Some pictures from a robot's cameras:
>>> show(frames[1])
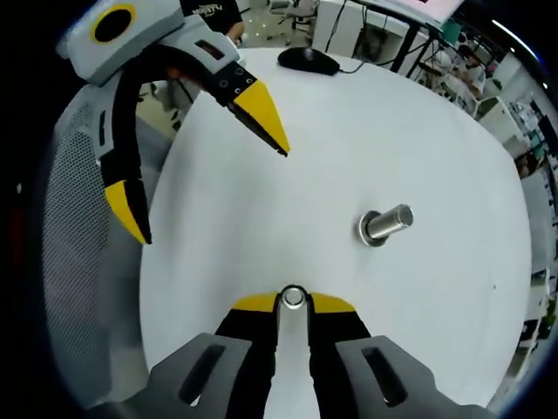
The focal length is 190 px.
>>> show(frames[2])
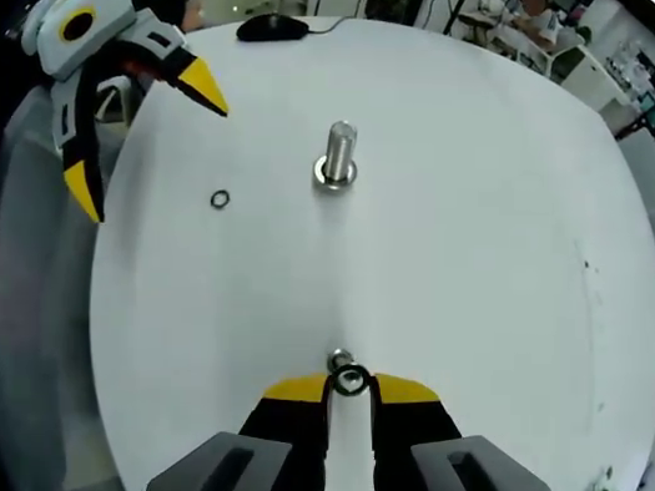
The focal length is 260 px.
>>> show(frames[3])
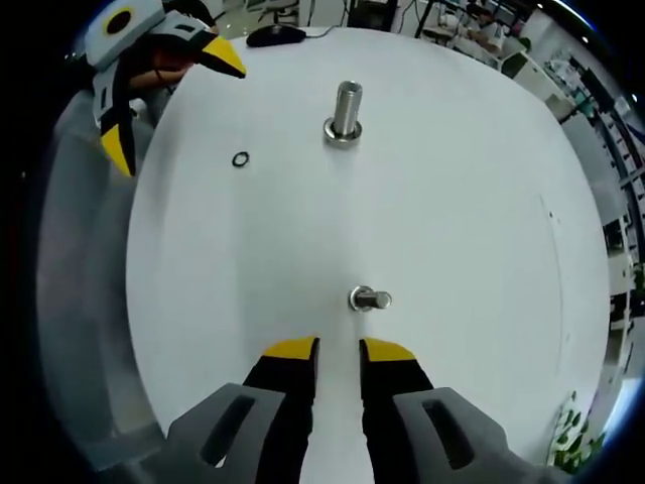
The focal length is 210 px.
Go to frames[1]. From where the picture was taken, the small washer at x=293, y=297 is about 12.9 cm away.
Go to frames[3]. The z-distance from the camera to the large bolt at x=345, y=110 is 14.8 cm.
